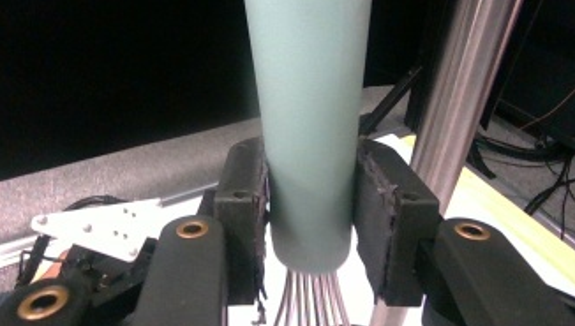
Point to the pale green handle. Not visible? Then just say absent.
(307, 74)

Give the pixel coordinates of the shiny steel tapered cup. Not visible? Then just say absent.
absent

